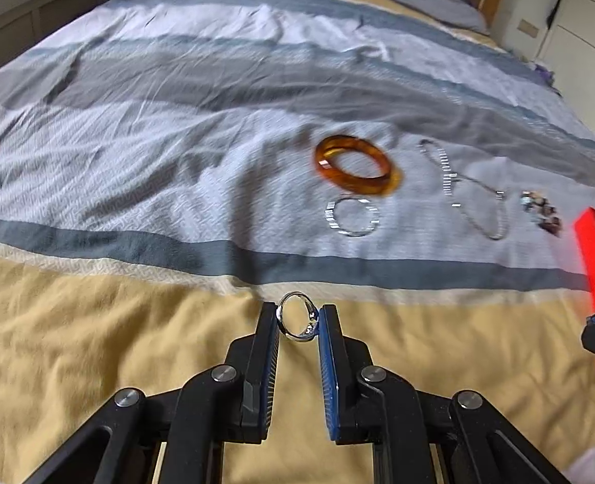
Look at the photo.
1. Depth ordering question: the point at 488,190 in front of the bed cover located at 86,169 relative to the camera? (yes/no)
no
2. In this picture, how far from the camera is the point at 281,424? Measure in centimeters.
It's 14.5 cm away.
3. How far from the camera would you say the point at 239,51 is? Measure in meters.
Looks like 0.424 m.
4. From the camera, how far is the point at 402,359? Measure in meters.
It's roughly 0.177 m from the lens.
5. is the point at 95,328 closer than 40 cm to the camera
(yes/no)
yes
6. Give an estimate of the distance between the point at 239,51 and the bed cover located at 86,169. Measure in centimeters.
31.8 cm or so.
